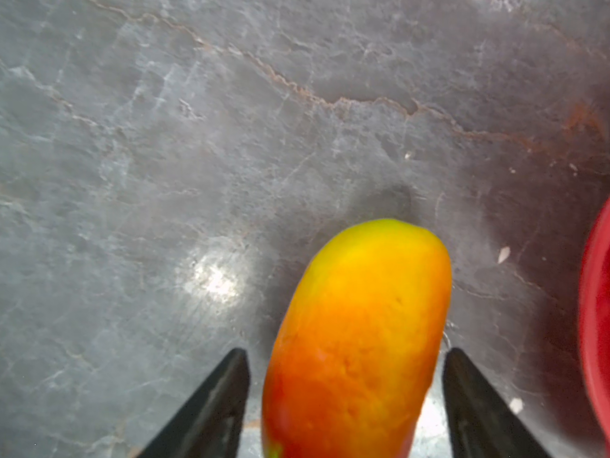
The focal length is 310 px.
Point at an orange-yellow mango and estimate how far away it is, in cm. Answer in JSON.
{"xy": [351, 370], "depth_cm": 7.6}
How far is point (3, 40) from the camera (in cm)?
10.5
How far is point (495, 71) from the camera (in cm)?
11.8
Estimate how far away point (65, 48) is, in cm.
10.6
